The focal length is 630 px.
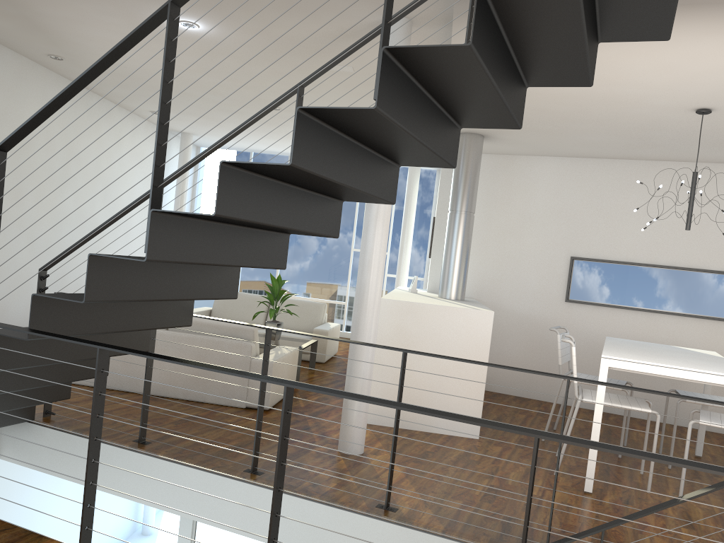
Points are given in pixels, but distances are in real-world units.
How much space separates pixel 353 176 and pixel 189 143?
6.09 meters

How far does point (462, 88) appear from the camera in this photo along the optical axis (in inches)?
78.9

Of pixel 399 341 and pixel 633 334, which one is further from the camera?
pixel 633 334

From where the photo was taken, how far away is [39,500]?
586 centimetres

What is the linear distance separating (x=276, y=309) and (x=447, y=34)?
2.91 metres

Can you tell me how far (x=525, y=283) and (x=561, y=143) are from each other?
131 centimetres

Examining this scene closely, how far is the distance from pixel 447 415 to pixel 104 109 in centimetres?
588

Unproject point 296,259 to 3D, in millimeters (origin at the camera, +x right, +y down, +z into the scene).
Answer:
(-910, -391, 8717)

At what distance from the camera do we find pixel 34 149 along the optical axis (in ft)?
17.4

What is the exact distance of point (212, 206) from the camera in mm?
8822

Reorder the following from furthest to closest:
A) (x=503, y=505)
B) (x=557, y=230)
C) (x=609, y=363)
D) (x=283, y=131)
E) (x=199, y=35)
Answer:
(x=283, y=131) > (x=557, y=230) > (x=199, y=35) > (x=609, y=363) > (x=503, y=505)

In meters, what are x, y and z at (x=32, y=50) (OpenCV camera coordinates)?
(-2.55, -1.83, 4.84)

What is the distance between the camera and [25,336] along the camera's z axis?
2.28 m

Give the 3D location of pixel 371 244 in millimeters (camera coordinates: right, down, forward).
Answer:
(52, -239, 3429)

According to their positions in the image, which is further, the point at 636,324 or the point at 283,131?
the point at 283,131

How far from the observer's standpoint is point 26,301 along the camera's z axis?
544 cm

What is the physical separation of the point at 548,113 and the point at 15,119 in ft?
13.5

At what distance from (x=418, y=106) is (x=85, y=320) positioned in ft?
4.95

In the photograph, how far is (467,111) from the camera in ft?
7.50

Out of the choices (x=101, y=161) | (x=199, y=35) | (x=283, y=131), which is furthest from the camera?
(x=283, y=131)

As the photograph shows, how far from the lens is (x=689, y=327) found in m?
5.23

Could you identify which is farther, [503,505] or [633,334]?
[633,334]

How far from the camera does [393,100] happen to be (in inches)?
72.1
